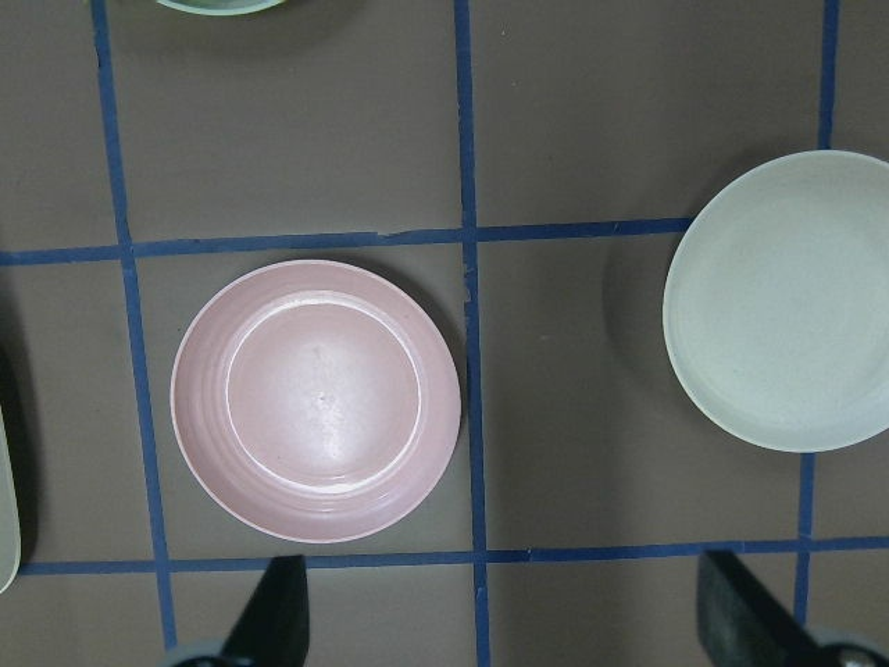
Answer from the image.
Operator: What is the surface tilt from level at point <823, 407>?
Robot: ~15 deg.
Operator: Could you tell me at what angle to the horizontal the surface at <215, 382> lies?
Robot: ~22 deg.
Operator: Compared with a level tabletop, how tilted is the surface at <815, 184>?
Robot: ~33 deg.
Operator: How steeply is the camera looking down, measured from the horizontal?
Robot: ~81 deg.
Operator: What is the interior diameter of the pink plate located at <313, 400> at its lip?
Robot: ~19.4cm.
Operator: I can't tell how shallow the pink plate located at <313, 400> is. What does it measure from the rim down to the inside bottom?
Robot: ~1.6cm.
